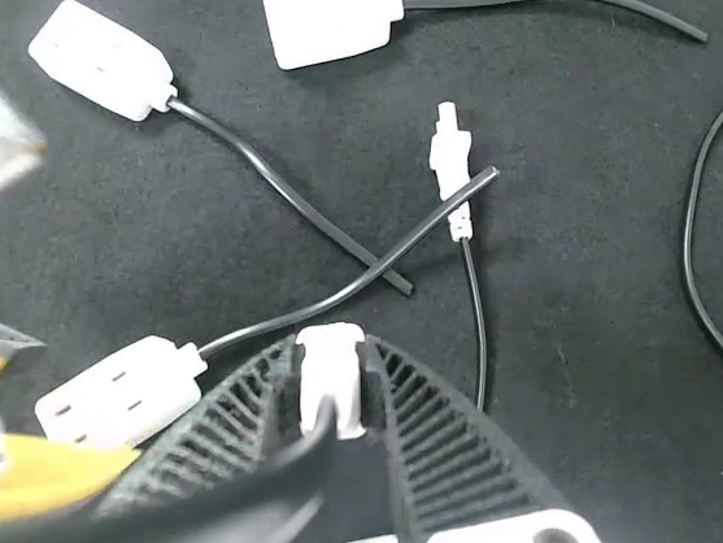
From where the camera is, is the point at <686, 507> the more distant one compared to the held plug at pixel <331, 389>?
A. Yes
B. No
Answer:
A. Yes
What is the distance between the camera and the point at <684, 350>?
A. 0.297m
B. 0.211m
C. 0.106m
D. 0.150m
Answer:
B. 0.211m
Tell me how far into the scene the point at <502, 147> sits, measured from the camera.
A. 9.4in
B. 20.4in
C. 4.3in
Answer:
A. 9.4in
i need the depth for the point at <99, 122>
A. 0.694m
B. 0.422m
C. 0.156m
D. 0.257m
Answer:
D. 0.257m
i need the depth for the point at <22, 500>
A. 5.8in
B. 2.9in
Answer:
A. 5.8in
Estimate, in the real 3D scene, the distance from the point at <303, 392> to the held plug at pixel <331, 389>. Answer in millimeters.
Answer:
6mm.
